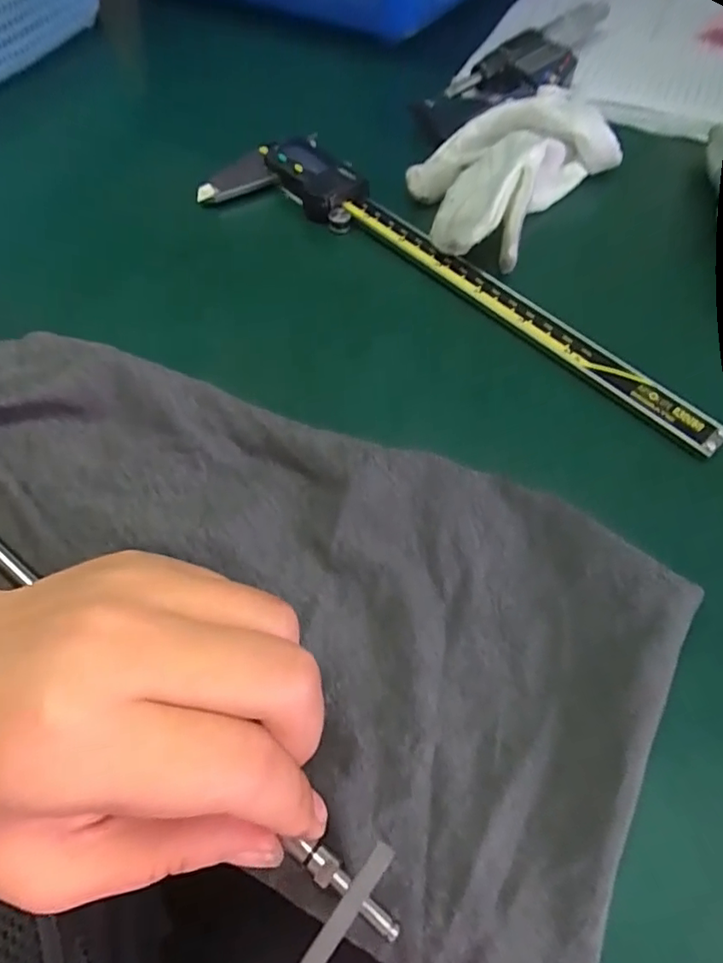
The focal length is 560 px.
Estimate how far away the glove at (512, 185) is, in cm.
28.8
